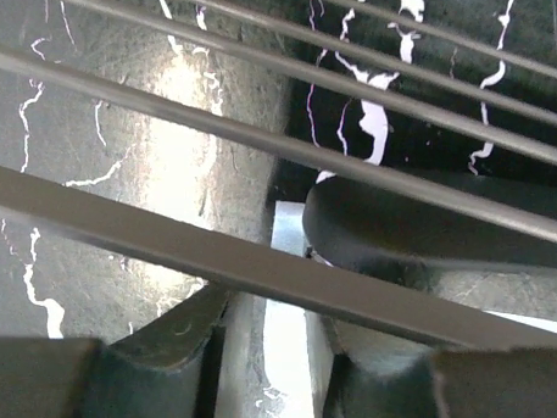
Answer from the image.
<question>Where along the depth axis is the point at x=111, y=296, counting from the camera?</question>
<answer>Maybe 18.9 centimetres.</answer>
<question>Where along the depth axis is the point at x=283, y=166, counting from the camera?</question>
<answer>Maybe 16.3 centimetres.</answer>
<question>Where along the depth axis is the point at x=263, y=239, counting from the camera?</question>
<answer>Maybe 17.4 centimetres.</answer>
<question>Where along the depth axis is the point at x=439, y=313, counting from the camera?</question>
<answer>Maybe 8.6 centimetres.</answer>
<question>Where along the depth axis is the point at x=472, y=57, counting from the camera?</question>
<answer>Maybe 14.5 centimetres.</answer>
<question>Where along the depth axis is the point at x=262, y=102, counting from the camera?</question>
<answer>Maybe 15.5 centimetres.</answer>
